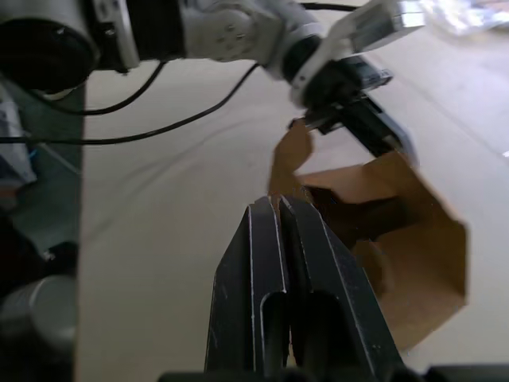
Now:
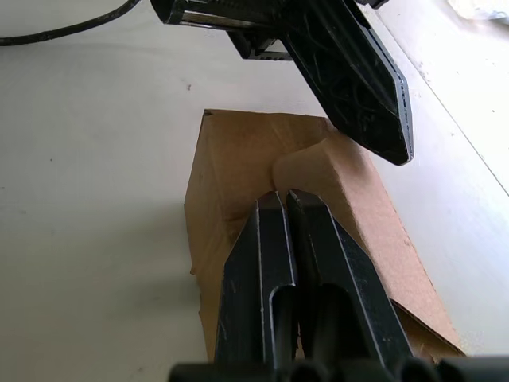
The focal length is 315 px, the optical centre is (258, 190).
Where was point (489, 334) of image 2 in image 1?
out of view
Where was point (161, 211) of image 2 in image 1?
hidden
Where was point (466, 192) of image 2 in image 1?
[490, 189]
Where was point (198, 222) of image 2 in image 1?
hidden
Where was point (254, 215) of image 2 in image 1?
on the gripper
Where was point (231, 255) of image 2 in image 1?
on the gripper
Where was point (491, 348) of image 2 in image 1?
out of view
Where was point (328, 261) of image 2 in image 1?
on the gripper
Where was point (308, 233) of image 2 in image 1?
on the gripper
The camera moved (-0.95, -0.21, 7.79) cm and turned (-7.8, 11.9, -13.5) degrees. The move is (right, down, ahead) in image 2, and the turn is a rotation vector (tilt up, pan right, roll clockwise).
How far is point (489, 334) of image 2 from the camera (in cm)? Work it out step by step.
Same point in image 1: out of view, so can't triangulate
Depth ≈ 16.0 cm
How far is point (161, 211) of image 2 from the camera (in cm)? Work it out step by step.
Same point in image 1: hidden, so can't triangulate
Depth ≈ 15.2 cm
